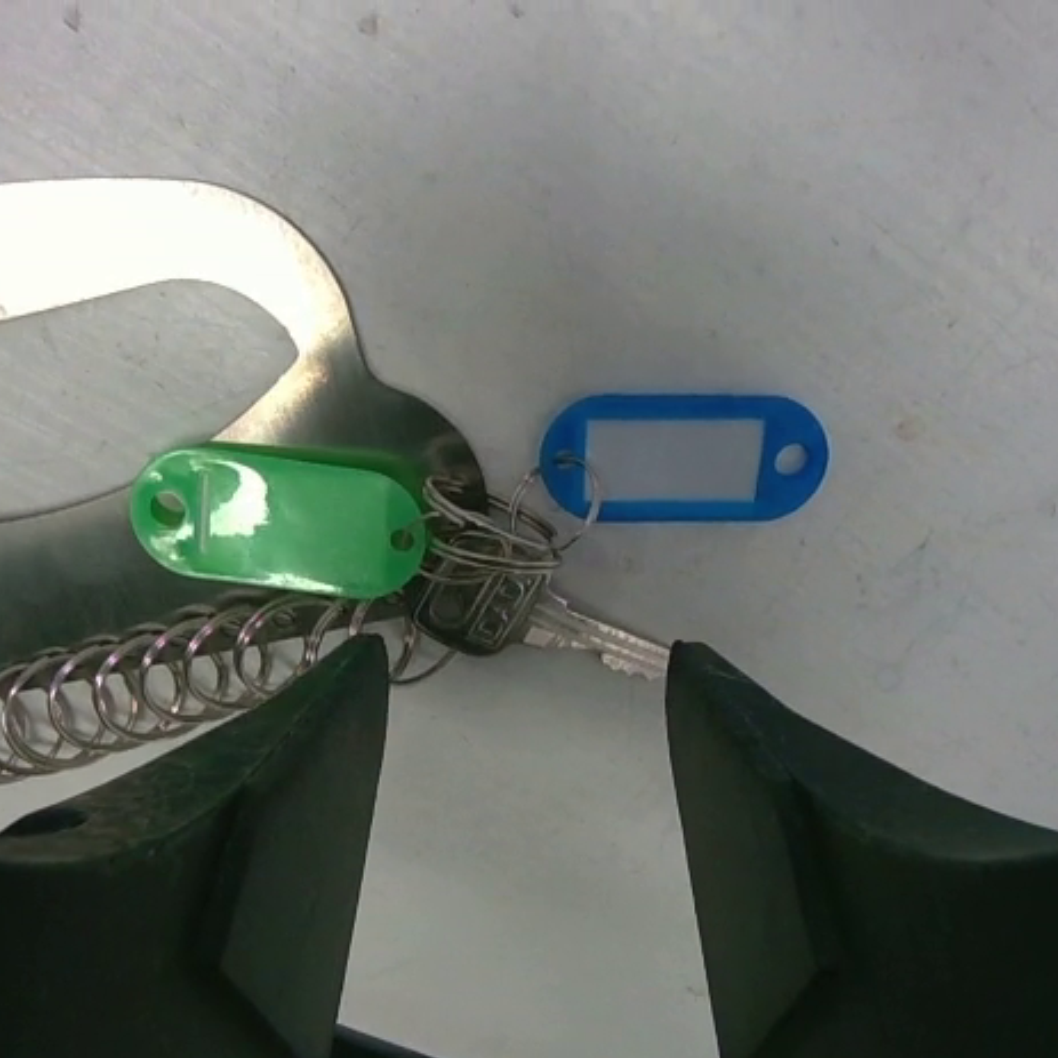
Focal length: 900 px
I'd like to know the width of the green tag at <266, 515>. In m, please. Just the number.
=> 0.023
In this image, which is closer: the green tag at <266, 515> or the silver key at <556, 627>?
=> green tag
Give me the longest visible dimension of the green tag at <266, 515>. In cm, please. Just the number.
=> 4.9
